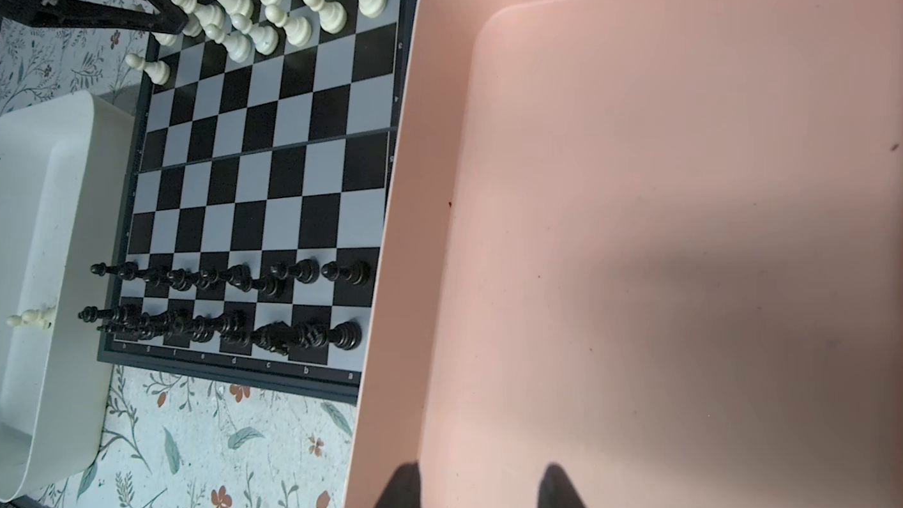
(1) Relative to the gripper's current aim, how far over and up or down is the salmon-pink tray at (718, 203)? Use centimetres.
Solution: 9.3 to the right, 2.6 up
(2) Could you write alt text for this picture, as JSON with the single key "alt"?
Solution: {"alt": "A chessboard with black and white pieces on a floral surface, between a white bin and a large empty pink tray"}
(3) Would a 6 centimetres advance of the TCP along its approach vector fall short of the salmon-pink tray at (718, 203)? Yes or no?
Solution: yes
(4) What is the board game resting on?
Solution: The chessboard is on a pale surface with a floral pattern.
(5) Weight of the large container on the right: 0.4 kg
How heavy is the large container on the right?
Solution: 0.4 kg
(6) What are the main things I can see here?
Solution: chessboard, black and white chess pieces, pink tray, white bin, floral surface
